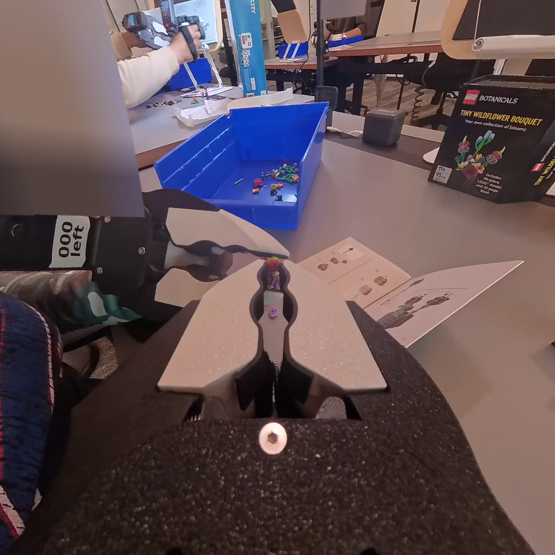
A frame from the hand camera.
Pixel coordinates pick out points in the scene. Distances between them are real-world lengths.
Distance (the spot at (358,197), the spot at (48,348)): 16.9 inches
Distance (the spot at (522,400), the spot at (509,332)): 2.5 inches
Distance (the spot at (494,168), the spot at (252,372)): 17.5 inches
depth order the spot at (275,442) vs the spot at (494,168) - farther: The spot at (494,168)
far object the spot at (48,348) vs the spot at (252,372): The spot at (48,348)
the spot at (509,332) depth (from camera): 8.4 inches
